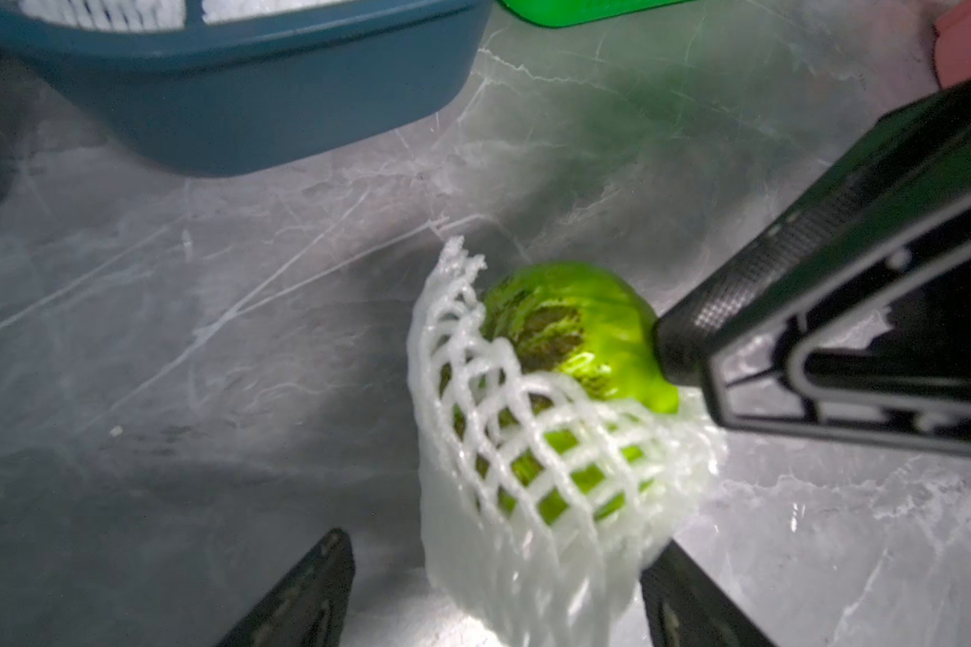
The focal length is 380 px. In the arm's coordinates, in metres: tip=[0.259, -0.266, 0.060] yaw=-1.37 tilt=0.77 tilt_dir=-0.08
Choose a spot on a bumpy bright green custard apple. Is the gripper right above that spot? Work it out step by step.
Bumpy bright green custard apple: pixel (575, 322)
Going straight down, the gripper lands at: (468, 513)
Error right in the picture: about 0.012 m
Error up in the picture: about 0.050 m
Picture right, in the arm's axes = (cos(yaw), sin(yaw)) = (cos(-1.37), sin(-1.37)) = (0.199, -0.980)
Picture up, in the arm's axes = (-sin(yaw), cos(yaw)) = (0.980, 0.199)
Move = error right * picture right + error up * picture up = 0.012 * (0.199, -0.980) + 0.050 * (0.980, 0.199) = (0.051, -0.002) m
Target = tip + move = (0.259, -0.266) + (0.051, -0.002) = (0.310, -0.268) m
Distance to move = sqrt(0.051^2 + (-0.002)^2) = 0.051 m
Lined up (within 0.02 m)? 0.051 >= 0.02, so no
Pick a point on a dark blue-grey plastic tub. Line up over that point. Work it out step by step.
Dark blue-grey plastic tub: pixel (237, 97)
Going straight down, the gripper lands at: (468, 513)
Error right in the picture: about -0.076 m
Error up in the picture: about 0.109 m
Picture right, in the arm's axes = (cos(yaw), sin(yaw)) = (cos(-1.37), sin(-1.37)) = (0.199, -0.980)
Picture up, in the arm's axes = (-sin(yaw), cos(yaw)) = (0.980, 0.199)
Move = error right * picture right + error up * picture up = -0.076 * (0.199, -0.980) + 0.109 * (0.980, 0.199) = (0.092, 0.096) m
Target = tip + move = (0.259, -0.266) + (0.092, 0.096) = (0.351, -0.170) m
Distance to move = sqrt(0.092^2 + 0.096^2) = 0.133 m
Lined up before the move (within 0.02 m)? 0.133 >= 0.02, so no
